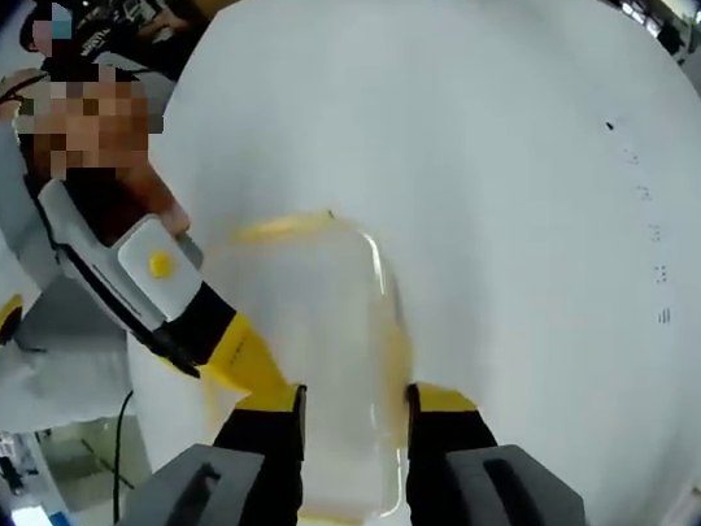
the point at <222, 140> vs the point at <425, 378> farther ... The point at <222, 140>.
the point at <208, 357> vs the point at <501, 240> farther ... The point at <501, 240>.
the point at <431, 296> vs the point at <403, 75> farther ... The point at <403, 75>.
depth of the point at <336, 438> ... 18.5 centimetres.
